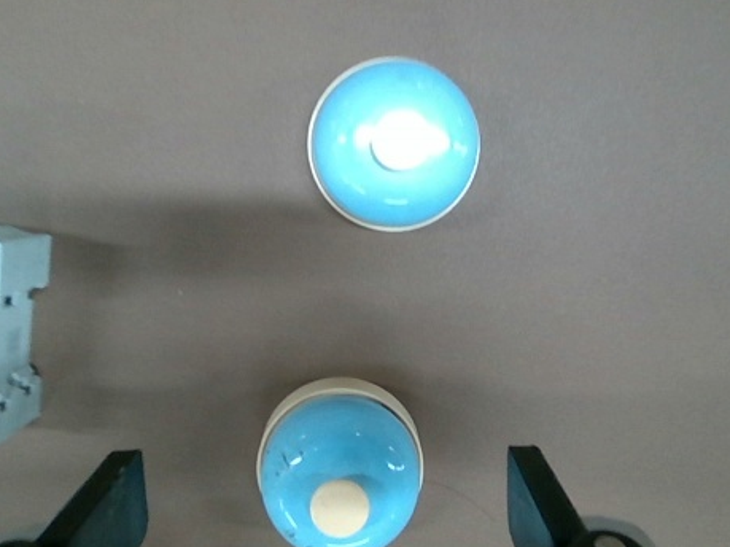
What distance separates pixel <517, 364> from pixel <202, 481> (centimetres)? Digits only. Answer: 13.5
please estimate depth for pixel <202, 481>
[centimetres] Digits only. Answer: 25.3
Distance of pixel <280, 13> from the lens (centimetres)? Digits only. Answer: 22.9
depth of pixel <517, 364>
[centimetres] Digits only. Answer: 25.0
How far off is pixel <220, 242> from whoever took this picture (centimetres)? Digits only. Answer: 24.1
